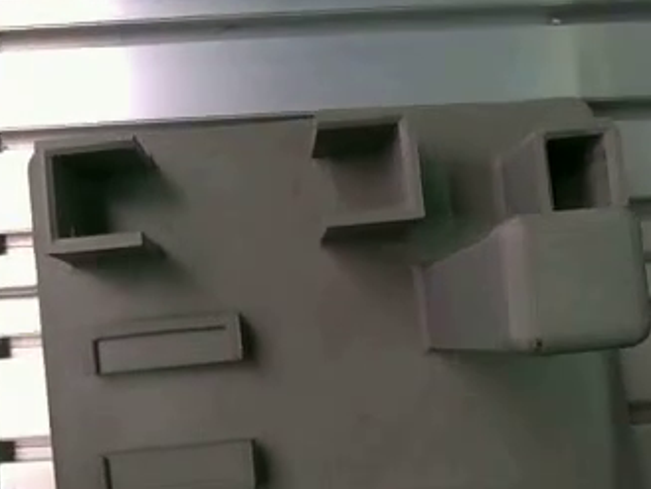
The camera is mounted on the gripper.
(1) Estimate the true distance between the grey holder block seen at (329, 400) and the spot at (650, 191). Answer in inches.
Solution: About 6.0 inches.
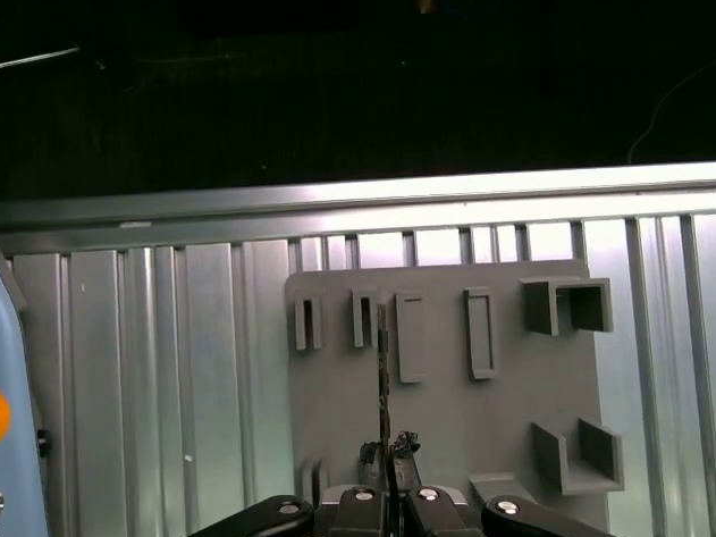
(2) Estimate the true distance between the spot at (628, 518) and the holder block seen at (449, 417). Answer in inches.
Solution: About 5.7 inches.
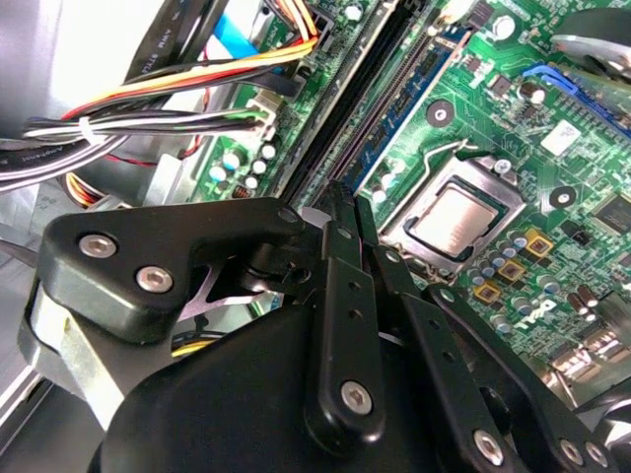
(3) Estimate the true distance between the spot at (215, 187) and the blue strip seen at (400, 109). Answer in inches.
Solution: About 3.8 inches.
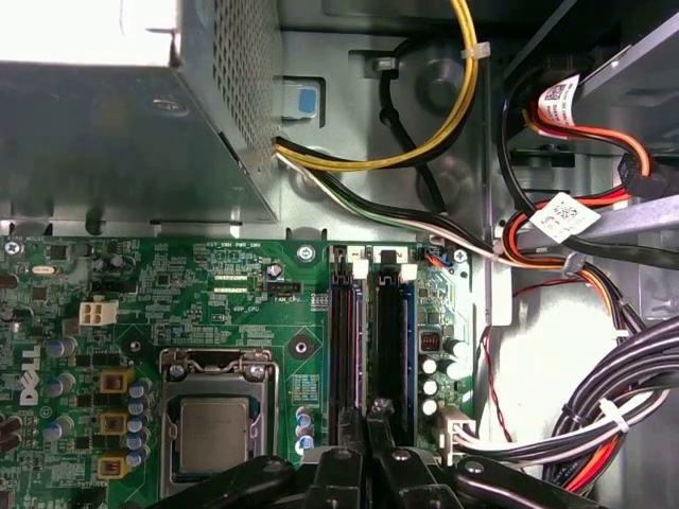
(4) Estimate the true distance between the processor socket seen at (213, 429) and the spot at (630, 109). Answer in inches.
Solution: About 8.4 inches.
